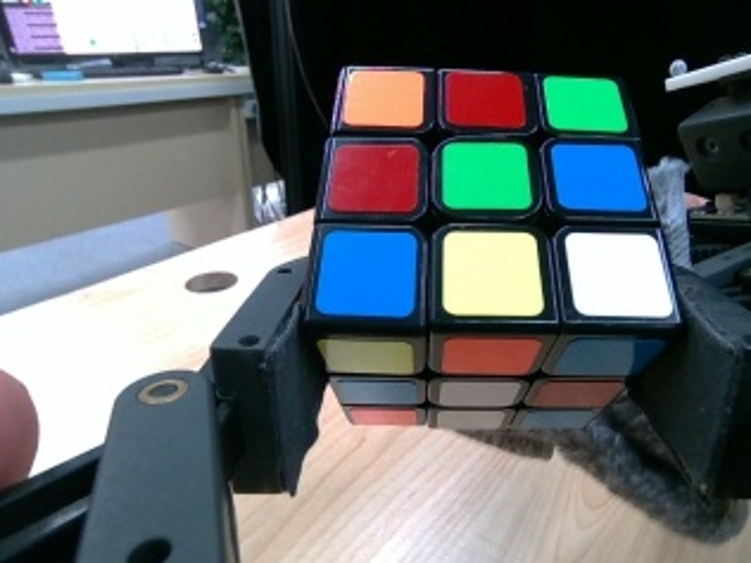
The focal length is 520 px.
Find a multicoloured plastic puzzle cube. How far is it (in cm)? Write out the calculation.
Position in the image: (490, 302)
Opposite edges: (314, 244), (665, 256)
Span in the image = sqrt((665 - 314)**2 + (256 - 244)**2) = 351 px
Physical span ~ 5.8 cm
Distance from the camera = focal length * physical span / span in the image = 520 * 5.8 / 351 = 8.6 cm
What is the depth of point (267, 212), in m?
1.933
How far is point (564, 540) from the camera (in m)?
0.249
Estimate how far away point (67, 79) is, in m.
1.421
